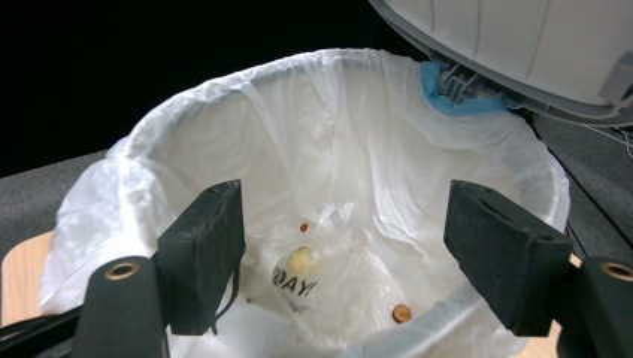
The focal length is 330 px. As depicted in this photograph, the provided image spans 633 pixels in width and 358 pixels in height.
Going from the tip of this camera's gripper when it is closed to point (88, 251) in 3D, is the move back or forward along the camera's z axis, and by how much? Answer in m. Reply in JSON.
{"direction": "forward", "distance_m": 0.019}

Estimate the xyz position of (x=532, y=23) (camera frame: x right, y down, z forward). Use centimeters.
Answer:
(9.7, -7.0, 14.4)

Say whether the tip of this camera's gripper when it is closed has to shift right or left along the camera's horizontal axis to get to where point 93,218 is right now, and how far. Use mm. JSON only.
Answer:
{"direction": "left", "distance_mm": 107}

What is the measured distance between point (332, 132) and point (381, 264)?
144 millimetres

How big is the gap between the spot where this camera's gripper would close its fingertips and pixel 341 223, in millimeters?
231

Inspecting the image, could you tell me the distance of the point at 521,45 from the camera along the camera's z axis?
15.8cm

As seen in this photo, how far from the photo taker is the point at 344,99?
0.26 m

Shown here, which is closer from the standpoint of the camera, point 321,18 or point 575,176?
point 321,18

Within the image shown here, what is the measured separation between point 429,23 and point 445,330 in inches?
7.00

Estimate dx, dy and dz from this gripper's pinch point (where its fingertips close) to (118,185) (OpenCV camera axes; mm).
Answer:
(-96, -3, 30)

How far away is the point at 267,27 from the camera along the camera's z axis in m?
0.95

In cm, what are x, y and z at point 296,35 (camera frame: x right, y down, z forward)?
(-6.1, -44.5, 100.2)

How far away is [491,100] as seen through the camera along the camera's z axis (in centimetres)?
19.2

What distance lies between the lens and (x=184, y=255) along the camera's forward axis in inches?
2.67

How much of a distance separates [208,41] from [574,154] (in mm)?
1622

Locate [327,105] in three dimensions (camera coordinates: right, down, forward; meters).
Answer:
(0.009, -0.059, 0.259)

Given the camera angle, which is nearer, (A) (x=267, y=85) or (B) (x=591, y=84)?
(B) (x=591, y=84)

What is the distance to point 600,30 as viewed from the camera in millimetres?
122

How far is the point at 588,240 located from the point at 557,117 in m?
1.35

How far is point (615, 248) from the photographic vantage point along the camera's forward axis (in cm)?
116.1

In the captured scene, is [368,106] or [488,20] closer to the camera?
[488,20]

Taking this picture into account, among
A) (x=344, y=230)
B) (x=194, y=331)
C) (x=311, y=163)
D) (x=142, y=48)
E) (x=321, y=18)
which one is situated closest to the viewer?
(x=194, y=331)

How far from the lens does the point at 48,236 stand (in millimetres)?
387

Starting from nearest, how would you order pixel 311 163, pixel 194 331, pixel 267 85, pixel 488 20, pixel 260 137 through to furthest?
1. pixel 194 331
2. pixel 488 20
3. pixel 267 85
4. pixel 260 137
5. pixel 311 163

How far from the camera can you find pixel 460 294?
117 mm

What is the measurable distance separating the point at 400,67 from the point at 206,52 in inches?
33.26

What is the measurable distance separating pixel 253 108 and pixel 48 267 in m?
0.14
